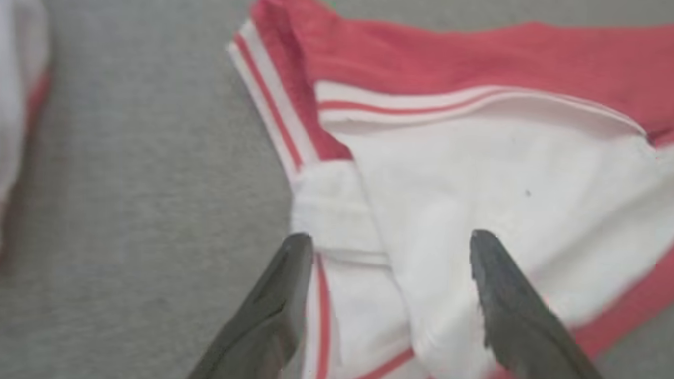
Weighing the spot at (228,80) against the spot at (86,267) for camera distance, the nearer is the spot at (86,267).
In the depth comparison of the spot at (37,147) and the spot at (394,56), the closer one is the spot at (37,147).
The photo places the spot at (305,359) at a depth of 14 cm.
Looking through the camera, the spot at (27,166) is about 14 cm away.
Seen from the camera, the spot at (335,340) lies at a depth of 13 cm.
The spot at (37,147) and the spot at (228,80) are 7 cm apart.
